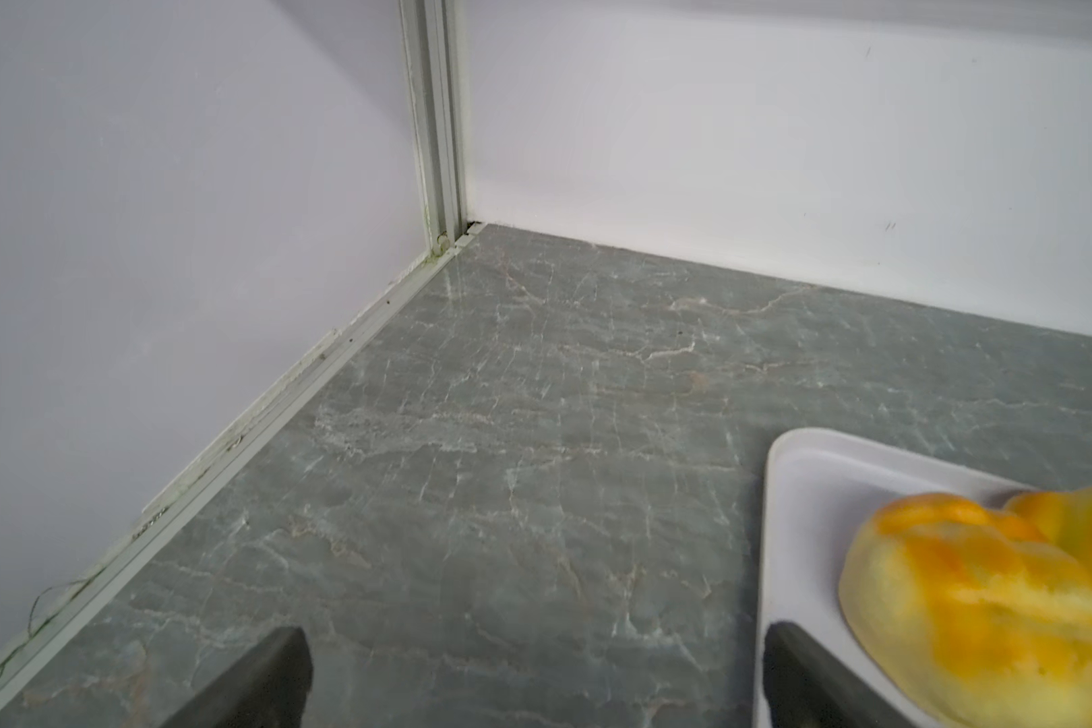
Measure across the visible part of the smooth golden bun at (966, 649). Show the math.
Actual size ≈ 6.9 cm
Endpoints: (921, 707), (1051, 544)
Apparent size = √((1051 - 921)² + (707 - 544)²) = 208 px
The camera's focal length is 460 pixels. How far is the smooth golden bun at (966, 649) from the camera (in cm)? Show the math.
Distance from the camera = focal length × actual size / apparent size = 460 × 6.9 / 208 = 15.3 cm
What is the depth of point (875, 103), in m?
0.335
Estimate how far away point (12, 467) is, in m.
0.210
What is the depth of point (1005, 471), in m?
0.247
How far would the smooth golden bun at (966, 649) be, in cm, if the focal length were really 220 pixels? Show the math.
Distance from the camera = focal length × actual size / apparent size = 220 × 6.9 / 208 = 7.3 cm
